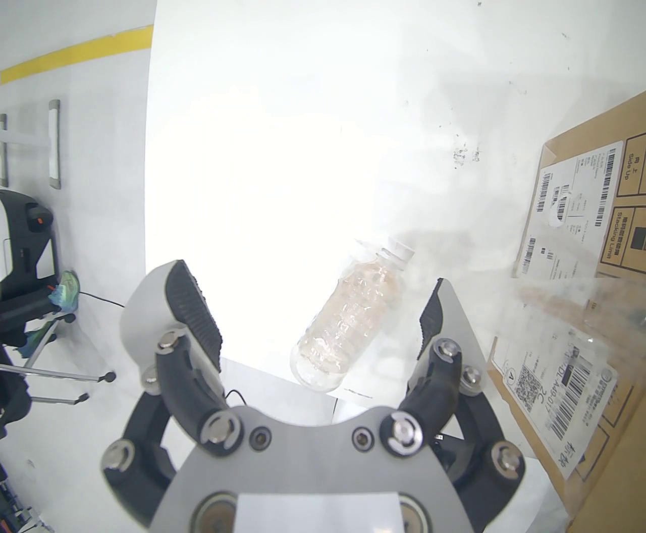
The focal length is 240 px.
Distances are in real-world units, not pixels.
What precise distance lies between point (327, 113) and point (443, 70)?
119mm

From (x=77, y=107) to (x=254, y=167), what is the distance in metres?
1.631

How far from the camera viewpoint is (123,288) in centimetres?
127.6

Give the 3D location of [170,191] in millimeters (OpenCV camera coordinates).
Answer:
(-204, -110, 336)

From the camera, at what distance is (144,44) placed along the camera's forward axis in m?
0.988

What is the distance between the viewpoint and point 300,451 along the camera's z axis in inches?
2.15

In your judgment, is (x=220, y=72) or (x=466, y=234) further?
(x=220, y=72)

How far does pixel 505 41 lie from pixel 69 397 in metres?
2.664

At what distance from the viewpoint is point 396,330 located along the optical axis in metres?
0.281

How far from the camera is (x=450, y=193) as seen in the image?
0.238 meters

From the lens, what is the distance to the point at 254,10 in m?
0.255

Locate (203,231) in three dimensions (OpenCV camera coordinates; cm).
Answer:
(-15.3, -5.2, 33.1)

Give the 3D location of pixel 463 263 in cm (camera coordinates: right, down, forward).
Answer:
(15.4, -0.6, 24.6)

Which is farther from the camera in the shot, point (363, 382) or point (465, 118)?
point (363, 382)

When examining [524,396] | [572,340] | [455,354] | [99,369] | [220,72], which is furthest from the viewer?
[99,369]

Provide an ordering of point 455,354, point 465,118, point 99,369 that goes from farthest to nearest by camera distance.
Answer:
1. point 99,369
2. point 465,118
3. point 455,354

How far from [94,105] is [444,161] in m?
1.694

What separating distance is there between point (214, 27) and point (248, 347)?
16.32 inches

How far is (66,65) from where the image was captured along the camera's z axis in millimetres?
1127

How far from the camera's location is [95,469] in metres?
1.677

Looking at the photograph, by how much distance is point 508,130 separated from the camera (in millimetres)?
213

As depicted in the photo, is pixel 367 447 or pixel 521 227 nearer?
pixel 367 447

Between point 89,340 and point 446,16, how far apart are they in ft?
6.838
